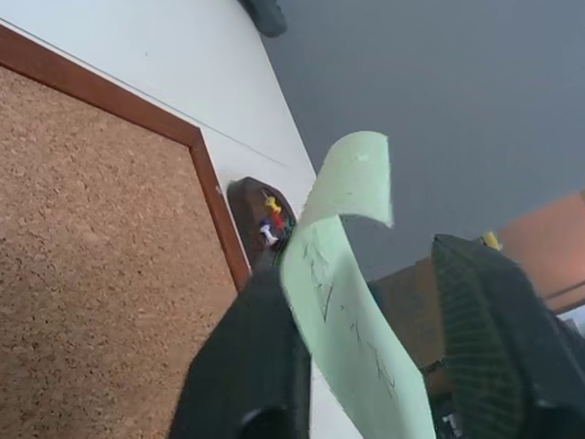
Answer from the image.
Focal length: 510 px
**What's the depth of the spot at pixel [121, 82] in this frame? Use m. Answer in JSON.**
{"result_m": 0.277}

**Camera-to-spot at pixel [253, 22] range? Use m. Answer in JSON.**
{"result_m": 0.692}

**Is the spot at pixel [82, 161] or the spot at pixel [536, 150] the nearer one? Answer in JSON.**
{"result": "spot at pixel [82, 161]"}

